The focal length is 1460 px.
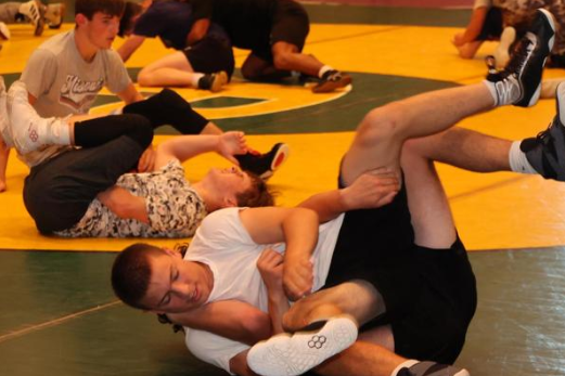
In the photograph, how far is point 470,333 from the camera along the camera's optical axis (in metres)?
4.58

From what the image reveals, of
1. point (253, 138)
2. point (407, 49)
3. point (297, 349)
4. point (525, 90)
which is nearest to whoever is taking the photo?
point (297, 349)

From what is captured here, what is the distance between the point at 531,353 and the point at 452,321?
0.43 meters

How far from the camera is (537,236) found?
578cm

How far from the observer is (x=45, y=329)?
464 centimetres

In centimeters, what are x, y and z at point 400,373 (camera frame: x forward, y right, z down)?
(387, 31, 49)

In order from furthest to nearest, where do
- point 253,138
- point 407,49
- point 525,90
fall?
point 407,49 > point 253,138 > point 525,90

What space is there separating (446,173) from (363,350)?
10.1ft

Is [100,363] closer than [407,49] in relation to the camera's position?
Yes

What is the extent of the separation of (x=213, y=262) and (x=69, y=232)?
1.77 metres

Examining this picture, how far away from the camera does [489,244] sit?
5.66 m

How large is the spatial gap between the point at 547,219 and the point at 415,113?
2071mm

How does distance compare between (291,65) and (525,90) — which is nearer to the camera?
(525,90)

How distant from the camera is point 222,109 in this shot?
8789mm

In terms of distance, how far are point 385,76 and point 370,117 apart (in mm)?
5892

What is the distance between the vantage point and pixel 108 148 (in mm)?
5650

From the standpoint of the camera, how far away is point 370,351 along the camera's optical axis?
4.02 metres

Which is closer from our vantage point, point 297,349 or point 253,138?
point 297,349

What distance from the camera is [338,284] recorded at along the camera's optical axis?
4.05 m

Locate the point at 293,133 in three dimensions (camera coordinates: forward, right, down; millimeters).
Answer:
(8004, 59, -296)

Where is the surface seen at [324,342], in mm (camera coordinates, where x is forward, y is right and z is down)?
(3682, 106, 389)

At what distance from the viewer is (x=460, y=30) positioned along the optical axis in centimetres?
1230

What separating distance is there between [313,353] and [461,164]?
3.03ft
